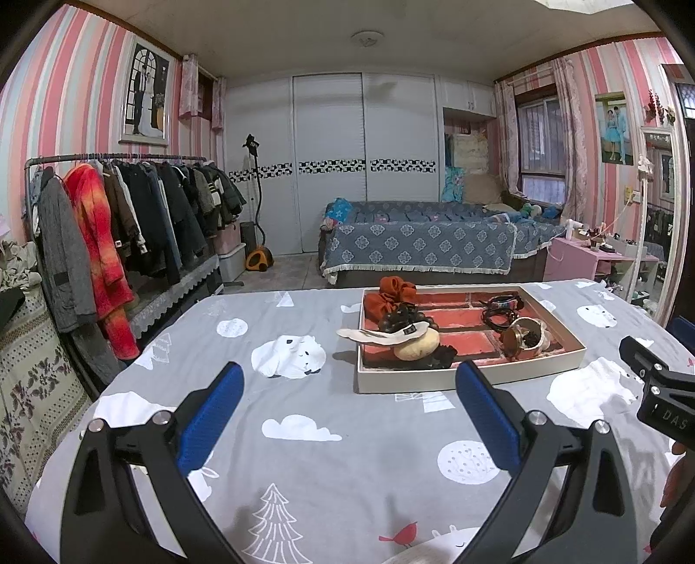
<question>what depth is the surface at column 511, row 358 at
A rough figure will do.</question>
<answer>1 ft</answer>
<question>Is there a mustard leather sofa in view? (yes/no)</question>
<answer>No</answer>
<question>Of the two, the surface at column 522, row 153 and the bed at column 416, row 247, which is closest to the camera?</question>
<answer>The bed at column 416, row 247</answer>
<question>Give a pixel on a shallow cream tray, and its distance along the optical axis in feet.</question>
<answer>column 412, row 381, 1 ft</answer>
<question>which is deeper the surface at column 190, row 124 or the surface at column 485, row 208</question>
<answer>The surface at column 485, row 208</answer>
